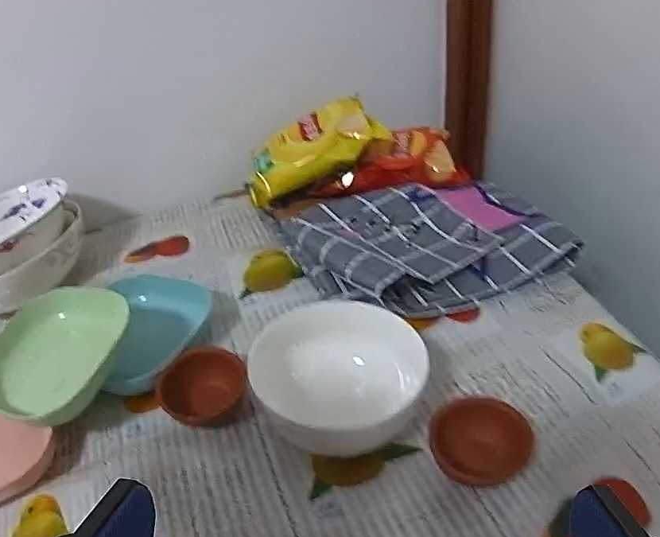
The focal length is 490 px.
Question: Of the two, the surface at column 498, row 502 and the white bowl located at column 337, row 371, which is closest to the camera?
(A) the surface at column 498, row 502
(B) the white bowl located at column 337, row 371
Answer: (A) the surface at column 498, row 502

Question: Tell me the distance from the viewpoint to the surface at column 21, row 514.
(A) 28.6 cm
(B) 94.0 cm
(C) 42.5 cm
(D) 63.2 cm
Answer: (A) 28.6 cm

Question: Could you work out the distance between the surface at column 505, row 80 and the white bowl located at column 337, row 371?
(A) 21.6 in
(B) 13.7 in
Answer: (A) 21.6 in

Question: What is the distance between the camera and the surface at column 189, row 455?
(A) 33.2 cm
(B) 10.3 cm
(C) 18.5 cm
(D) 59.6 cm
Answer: (A) 33.2 cm

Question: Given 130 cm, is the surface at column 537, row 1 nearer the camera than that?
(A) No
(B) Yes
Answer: (B) Yes

